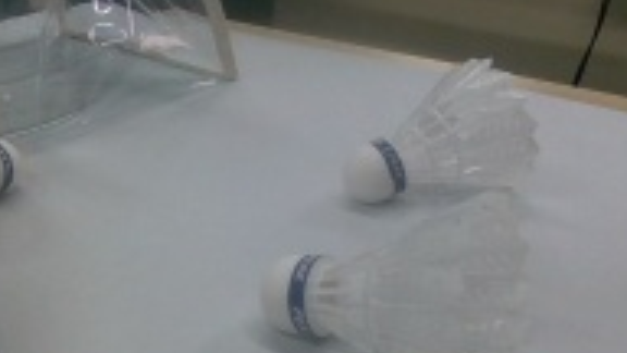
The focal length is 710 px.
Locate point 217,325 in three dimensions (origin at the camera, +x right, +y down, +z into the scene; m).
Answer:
(-0.032, 0.050, 0.233)

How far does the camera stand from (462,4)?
1.613 meters

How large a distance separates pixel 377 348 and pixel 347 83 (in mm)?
305

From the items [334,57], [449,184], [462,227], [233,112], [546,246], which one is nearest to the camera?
[462,227]

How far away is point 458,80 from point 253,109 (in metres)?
0.146

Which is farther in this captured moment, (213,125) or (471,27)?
(471,27)

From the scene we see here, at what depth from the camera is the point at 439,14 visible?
5.420 feet

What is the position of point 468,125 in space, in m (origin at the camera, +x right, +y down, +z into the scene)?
(0.066, -0.021, 0.311)

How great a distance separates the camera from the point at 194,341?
0.738ft

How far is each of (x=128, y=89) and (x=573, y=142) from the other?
27.2 centimetres

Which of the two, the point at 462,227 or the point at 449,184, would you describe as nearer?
the point at 462,227

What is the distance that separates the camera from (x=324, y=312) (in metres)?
0.211

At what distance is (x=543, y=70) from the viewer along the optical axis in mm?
1560

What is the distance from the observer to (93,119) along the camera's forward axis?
0.410 metres

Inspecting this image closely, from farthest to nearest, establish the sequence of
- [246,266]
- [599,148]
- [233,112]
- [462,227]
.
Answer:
[233,112] > [599,148] > [246,266] > [462,227]

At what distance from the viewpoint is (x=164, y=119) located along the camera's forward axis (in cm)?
41.3

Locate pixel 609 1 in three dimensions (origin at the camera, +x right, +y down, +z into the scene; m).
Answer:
(0.576, -0.340, 1.453)

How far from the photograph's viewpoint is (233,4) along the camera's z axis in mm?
1389

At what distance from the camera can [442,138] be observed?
312 mm

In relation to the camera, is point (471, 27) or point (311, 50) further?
point (471, 27)

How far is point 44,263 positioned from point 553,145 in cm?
26.9

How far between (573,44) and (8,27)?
134.9 centimetres

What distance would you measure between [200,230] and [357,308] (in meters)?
0.109
